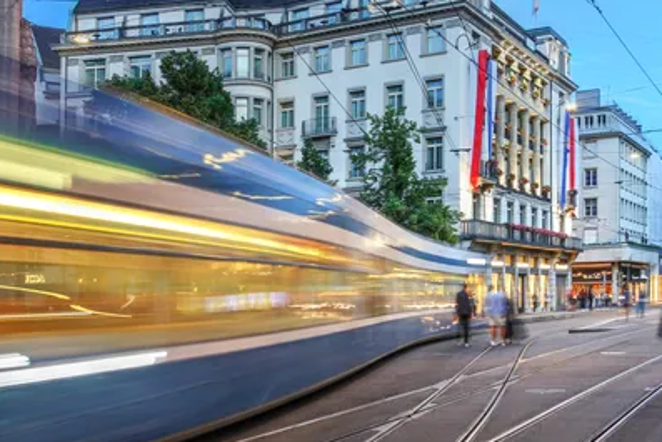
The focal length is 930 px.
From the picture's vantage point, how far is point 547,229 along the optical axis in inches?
2655

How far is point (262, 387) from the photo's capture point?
10721 mm

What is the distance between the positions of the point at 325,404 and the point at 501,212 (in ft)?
157

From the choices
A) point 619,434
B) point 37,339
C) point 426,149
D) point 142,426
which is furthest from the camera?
point 426,149

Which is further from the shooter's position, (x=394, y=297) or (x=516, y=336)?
(x=516, y=336)

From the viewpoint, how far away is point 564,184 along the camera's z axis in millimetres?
65946

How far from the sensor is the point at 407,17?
54372mm

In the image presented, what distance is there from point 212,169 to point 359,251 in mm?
6950

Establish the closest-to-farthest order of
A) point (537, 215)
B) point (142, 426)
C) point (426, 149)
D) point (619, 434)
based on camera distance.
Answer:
point (142, 426)
point (619, 434)
point (426, 149)
point (537, 215)

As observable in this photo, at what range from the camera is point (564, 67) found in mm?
69964

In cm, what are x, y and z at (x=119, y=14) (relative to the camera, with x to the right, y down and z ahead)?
(-1413, -1382, 6225)

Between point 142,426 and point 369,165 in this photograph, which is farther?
point 369,165

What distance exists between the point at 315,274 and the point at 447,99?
4203 cm

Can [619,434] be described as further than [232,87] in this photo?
No

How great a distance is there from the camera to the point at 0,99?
644cm

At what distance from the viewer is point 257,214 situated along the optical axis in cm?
1048

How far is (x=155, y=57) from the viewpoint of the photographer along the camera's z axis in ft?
195

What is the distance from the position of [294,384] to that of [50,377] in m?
5.59

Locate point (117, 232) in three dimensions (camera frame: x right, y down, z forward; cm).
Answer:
(-173, 9, 760)

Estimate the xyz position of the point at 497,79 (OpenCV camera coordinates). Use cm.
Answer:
(1031, -876, 5682)

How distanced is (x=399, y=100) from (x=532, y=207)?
49.9 feet

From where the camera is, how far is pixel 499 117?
58.5m

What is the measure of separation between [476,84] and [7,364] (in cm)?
4963
